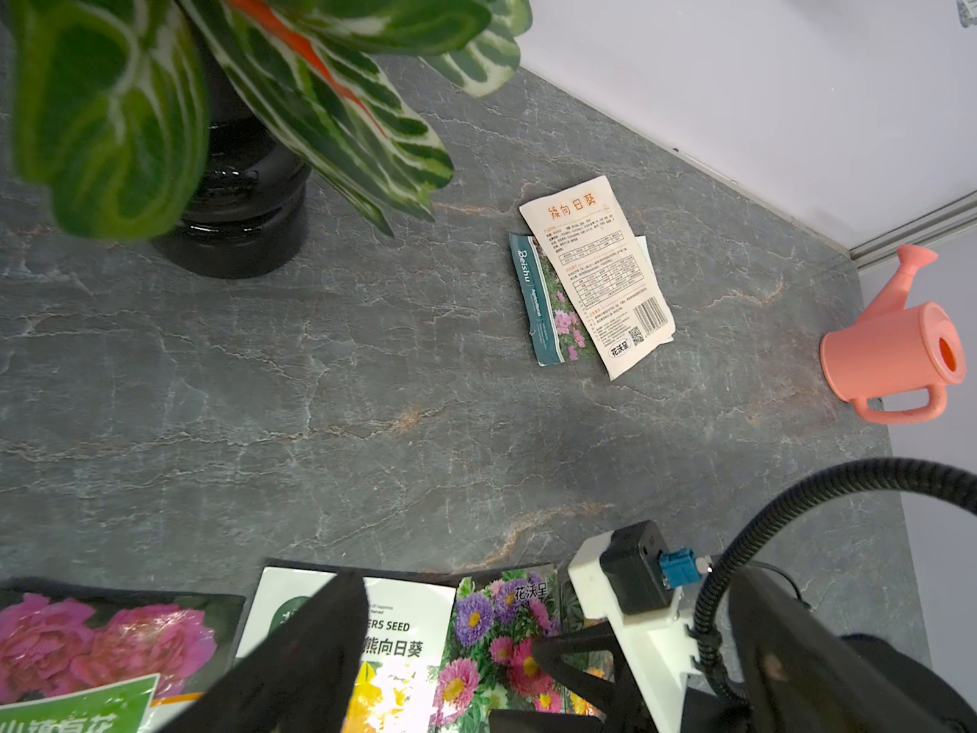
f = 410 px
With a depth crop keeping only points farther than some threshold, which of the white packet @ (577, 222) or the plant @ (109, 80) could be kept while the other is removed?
the white packet
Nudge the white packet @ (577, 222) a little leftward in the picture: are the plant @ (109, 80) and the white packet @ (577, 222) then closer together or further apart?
closer together
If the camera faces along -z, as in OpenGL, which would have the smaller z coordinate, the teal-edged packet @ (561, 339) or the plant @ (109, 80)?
the teal-edged packet
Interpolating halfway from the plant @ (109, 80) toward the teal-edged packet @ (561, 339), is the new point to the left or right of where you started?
right
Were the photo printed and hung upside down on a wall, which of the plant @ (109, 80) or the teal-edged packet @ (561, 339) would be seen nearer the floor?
the plant
